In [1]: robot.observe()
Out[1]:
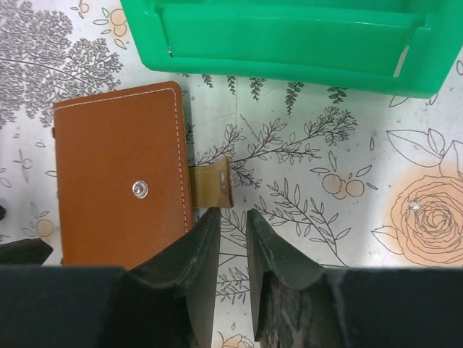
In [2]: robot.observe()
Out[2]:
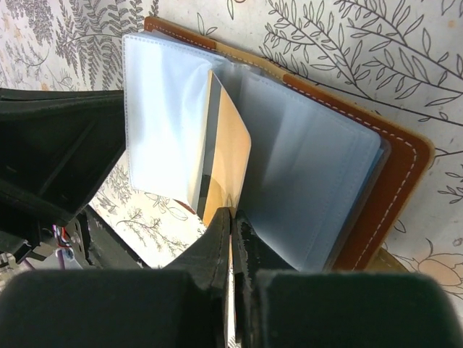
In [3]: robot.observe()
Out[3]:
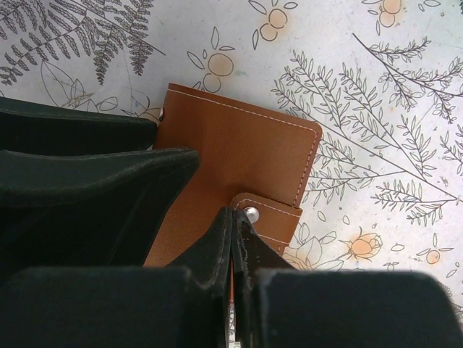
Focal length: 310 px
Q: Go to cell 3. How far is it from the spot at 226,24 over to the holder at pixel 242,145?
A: 6.1 cm
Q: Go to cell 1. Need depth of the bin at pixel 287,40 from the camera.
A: 11.5 cm
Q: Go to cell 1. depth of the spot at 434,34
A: 9.6 cm
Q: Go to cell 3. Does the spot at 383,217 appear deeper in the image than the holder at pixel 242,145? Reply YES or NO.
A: YES
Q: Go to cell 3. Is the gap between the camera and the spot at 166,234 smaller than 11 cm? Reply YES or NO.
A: NO
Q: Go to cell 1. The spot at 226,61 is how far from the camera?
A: 12.7 cm
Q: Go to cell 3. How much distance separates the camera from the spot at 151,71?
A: 15.6 cm
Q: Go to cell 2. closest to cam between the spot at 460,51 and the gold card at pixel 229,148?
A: The spot at 460,51
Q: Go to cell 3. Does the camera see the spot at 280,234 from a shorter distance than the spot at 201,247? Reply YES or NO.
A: NO
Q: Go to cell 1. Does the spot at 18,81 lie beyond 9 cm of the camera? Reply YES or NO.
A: YES
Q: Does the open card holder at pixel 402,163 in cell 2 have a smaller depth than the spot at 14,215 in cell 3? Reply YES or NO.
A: NO
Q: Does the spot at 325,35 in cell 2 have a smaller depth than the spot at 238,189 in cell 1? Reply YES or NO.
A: YES
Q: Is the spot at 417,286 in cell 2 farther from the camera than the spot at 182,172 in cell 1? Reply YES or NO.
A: NO
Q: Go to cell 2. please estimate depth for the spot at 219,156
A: 14.6 cm
